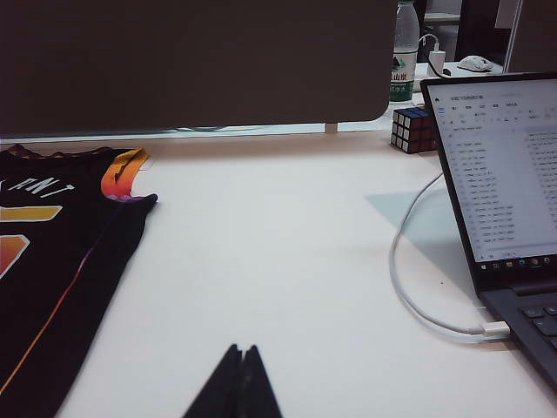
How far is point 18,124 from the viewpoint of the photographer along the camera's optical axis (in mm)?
733

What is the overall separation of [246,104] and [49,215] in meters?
0.396

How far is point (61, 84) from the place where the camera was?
69.8 centimetres

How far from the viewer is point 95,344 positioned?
30.9cm

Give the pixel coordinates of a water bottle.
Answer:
(405,52)

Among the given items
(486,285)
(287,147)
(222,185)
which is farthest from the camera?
(287,147)

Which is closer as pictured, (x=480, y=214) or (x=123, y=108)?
(x=480, y=214)

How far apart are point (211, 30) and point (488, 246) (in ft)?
1.813

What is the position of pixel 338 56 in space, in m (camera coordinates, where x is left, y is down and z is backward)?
(-0.100, -0.274, -0.717)

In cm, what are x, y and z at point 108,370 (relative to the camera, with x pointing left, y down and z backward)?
(12.6, 11.7, -28.6)

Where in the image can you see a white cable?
(394,269)

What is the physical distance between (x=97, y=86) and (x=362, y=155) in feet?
1.579

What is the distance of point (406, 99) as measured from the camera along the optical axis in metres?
0.939

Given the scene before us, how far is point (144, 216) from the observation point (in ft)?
1.593

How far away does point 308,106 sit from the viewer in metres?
0.764

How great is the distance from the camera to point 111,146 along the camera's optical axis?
0.745 metres

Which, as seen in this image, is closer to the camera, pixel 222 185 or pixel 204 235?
pixel 204 235

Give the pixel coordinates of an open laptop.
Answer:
(505,174)

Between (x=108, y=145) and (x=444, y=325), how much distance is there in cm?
66.5

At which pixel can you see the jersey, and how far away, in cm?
(52,288), 35.2 cm

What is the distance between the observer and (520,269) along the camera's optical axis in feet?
1.135
